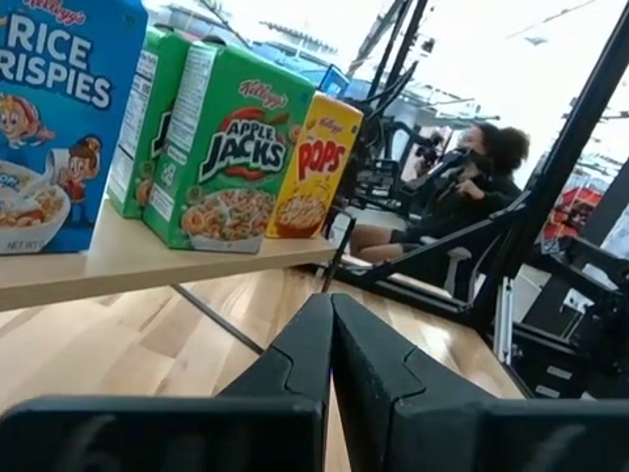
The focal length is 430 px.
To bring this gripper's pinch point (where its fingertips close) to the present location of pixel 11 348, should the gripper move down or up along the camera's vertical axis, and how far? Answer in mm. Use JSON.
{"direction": "down", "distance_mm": 72}

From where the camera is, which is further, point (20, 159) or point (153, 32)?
point (153, 32)

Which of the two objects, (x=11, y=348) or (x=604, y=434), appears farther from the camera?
(x=11, y=348)

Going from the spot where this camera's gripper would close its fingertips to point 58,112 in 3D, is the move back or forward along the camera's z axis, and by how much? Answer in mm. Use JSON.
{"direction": "forward", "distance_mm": 58}

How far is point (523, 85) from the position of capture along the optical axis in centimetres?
478.7

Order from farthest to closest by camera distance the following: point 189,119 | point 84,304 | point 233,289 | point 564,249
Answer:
point 564,249 > point 233,289 > point 84,304 > point 189,119

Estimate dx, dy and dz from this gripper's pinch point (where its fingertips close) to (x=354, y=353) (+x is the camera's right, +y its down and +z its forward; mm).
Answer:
(2, 2, -32)

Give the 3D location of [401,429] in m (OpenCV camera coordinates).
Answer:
(0.012, 0.026, 0.057)

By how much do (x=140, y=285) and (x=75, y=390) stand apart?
16.6cm

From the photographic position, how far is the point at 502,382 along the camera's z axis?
62.7cm

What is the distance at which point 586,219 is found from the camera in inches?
137.02

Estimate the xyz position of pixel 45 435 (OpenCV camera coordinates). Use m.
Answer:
(-0.023, 0.017, 0.034)

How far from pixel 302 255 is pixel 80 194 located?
0.192 metres

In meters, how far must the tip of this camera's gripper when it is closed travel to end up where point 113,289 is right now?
0.142

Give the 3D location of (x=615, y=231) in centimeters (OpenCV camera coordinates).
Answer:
(236.8, -3.6, 343.0)

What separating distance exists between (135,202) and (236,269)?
7.8 centimetres

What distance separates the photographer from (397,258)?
77.8 cm

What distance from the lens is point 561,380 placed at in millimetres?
813

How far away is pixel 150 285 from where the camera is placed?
8.83 inches

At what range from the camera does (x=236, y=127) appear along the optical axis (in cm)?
24.4

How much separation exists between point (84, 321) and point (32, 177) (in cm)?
27.4

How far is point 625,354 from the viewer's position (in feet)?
2.644

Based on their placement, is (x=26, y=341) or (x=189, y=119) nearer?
(x=189, y=119)

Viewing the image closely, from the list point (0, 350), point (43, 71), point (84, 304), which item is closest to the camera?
point (43, 71)

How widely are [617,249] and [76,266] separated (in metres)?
3.971

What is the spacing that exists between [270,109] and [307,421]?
0.790 feet

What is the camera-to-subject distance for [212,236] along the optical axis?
264 mm
